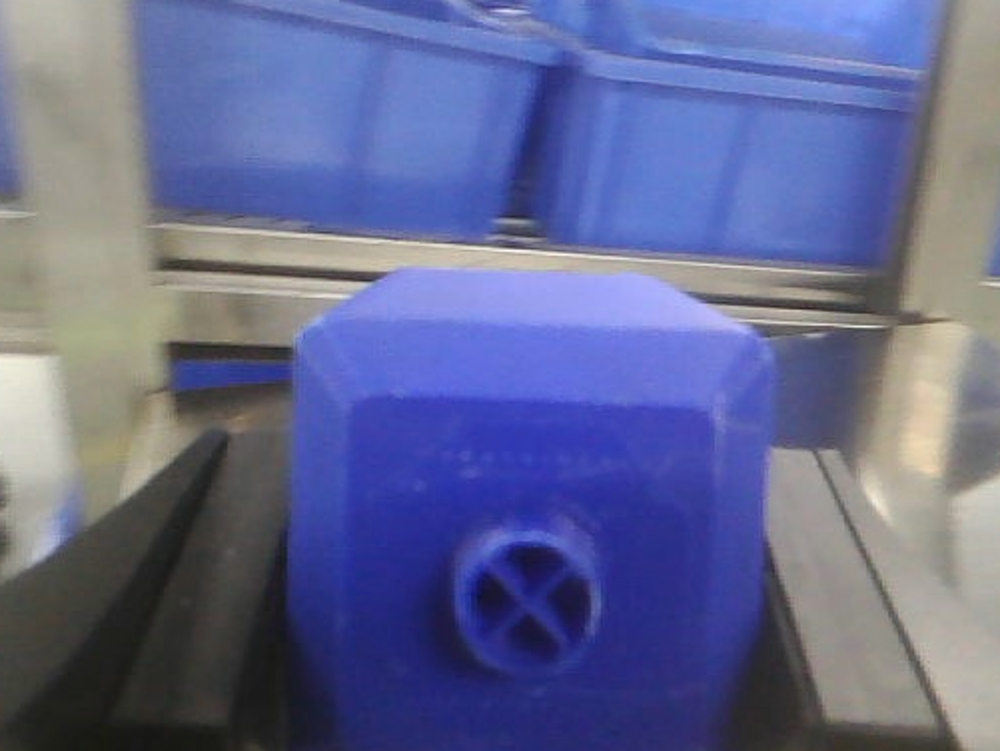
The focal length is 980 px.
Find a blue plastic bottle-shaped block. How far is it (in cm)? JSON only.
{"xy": [529, 460], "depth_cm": 8.5}
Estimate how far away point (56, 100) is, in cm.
56.1
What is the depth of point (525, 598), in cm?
8.5
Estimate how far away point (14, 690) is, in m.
0.065
